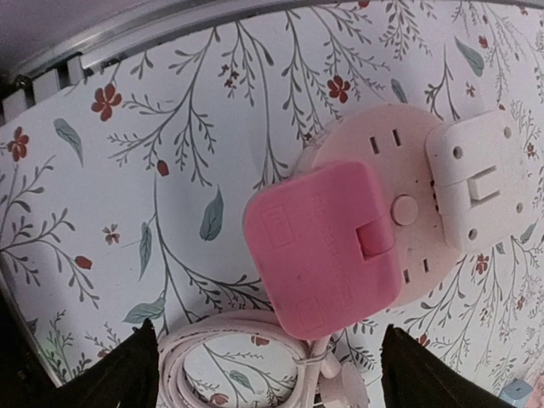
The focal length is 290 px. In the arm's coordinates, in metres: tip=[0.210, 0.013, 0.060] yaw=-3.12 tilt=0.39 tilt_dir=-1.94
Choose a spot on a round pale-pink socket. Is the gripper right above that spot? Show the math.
Round pale-pink socket: at (399, 162)
Where the gripper would land: (254, 288)
Error right in the picture ≈ 0.063 m
Error up in the picture ≈ 0.066 m
Picture right, in the arm's axes = (cos(yaw), sin(yaw)) = (cos(-3.12), sin(-3.12)) = (-1.000, -0.022)
Picture up, in the arm's axes = (-sin(yaw), cos(yaw)) = (0.022, -1.000)
Move = error right × picture right + error up × picture up = 0.063 × (-1.000, -0.022) + 0.066 × (0.022, -1.000) = (-0.062, -0.067) m
Target = tip + move = (0.210, 0.013) + (-0.062, -0.067) = (0.148, -0.054) m
Distance to move = √((-0.062)² + (-0.067)²) = 0.091 m
Lined up (within 0.02 m)? 0.091 ≥ 0.02, so no
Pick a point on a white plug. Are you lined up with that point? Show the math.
White plug: at (480, 182)
Where the gripper would land: (254, 288)
Error right in the picture ≈ 0.099 m
Error up in the picture ≈ 0.058 m
Picture right, in the arm's axes = (cos(yaw), sin(yaw)) = (cos(-3.12), sin(-3.12)) = (-1.000, -0.022)
Picture up, in the arm's axes = (-sin(yaw), cos(yaw)) = (0.022, -1.000)
Move = error right × picture right + error up × picture up = 0.099 × (-1.000, -0.022) + 0.058 × (0.022, -1.000) = (-0.098, -0.060) m
Target = tip + move = (0.210, 0.013) + (-0.098, -0.060) = (0.112, -0.047) m
Distance to move = √((-0.098)² + (-0.060)²) = 0.115 m
Lined up (within 0.02 m)? 0.115 ≥ 0.02, so no
